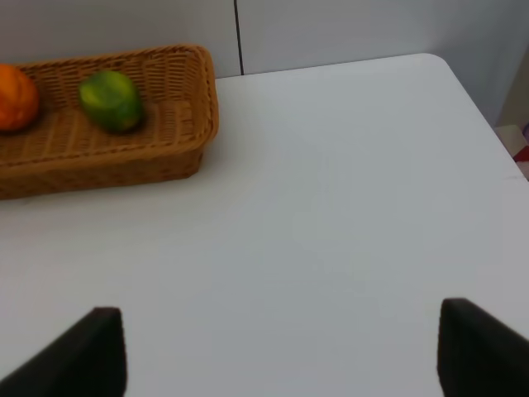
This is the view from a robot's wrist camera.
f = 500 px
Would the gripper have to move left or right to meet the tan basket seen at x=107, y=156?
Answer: left
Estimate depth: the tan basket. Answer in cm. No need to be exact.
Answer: approximately 47 centimetres
